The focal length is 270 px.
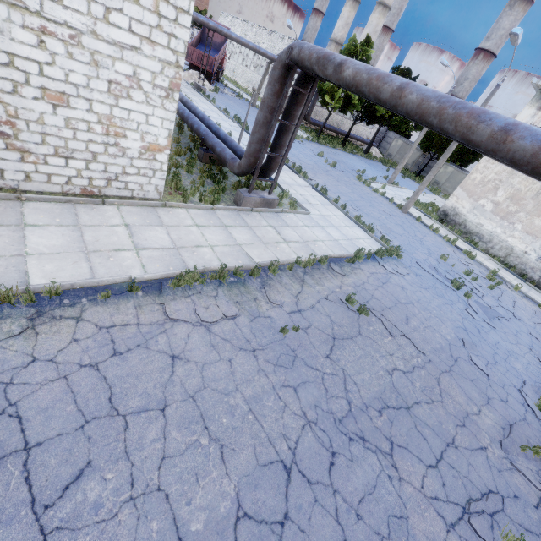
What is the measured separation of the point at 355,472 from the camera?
15.0 feet

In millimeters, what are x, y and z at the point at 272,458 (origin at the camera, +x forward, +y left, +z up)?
(4250, -33, -2955)

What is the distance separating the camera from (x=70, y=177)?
702 centimetres

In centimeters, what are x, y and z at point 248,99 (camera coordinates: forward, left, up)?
(3597, 287, 2276)

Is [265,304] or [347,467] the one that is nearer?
[347,467]

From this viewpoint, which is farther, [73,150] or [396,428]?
[73,150]

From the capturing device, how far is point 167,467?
3.67 m

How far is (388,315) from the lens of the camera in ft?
28.2

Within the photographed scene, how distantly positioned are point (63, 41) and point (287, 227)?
7715 millimetres

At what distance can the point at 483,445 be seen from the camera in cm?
609

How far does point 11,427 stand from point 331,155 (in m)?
29.4

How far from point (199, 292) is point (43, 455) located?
3.65m

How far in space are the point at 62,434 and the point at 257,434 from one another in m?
2.71

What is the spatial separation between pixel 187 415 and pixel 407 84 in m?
7.48

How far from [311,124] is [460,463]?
4023 cm

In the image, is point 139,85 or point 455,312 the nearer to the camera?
point 139,85

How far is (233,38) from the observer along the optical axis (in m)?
24.1

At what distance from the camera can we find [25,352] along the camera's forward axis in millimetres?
4059

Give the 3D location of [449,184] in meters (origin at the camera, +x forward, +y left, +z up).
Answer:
(38.12, -25.20, 12.09)

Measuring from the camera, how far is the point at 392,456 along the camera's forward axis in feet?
16.6

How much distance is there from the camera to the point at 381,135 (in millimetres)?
48469

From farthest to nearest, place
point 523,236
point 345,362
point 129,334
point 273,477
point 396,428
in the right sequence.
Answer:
point 523,236 → point 345,362 → point 396,428 → point 129,334 → point 273,477

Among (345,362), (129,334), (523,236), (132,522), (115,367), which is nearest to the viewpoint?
(132,522)
